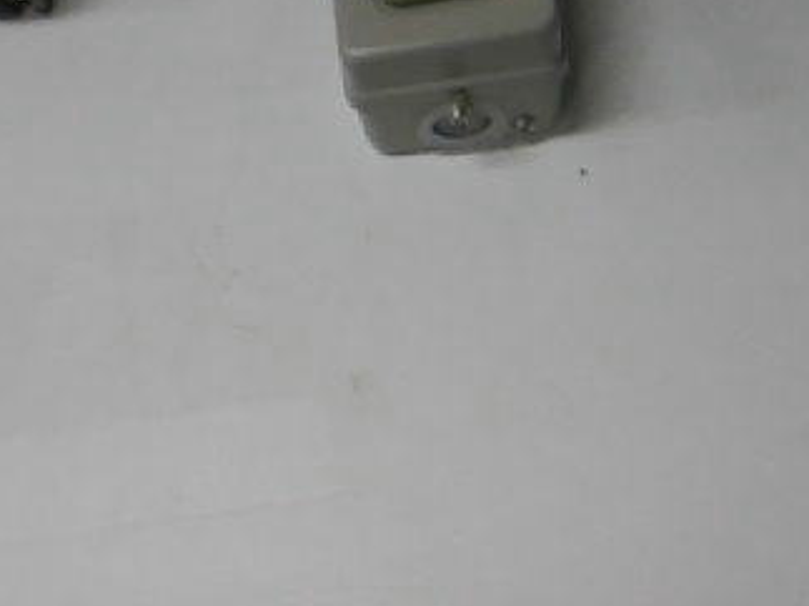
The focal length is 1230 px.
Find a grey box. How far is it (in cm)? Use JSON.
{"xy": [452, 71], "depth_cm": 32.3}
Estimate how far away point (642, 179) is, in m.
0.351
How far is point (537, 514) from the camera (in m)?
0.329
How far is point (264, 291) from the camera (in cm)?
35.6
